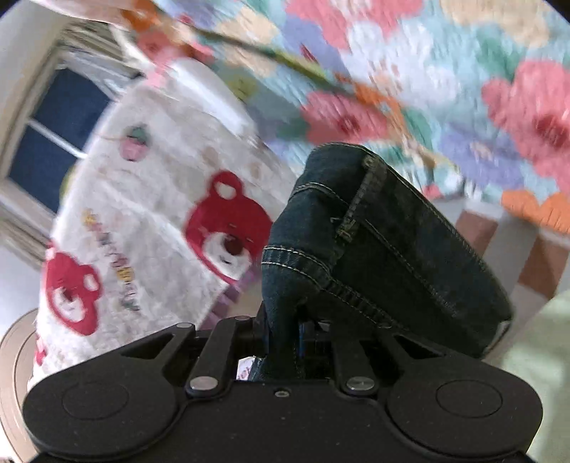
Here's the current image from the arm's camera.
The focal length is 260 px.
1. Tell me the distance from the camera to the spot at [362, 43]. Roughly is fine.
9 in
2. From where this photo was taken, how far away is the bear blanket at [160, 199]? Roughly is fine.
18 in
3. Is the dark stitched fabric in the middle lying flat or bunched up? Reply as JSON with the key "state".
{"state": "bunched up"}
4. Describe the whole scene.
Black gripper parts fill the bottom of the view, with a piece of dark denim-like fabric with visible stitching just beyond them. Behind it are a pale cloth printed with red bears and a colourful floral cloth. The far left is blurry, with bright and dark shapes and round out-of-focus highlights.
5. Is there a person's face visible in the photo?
No, there is no person's face in view.
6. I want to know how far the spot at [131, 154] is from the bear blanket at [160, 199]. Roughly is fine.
5 in
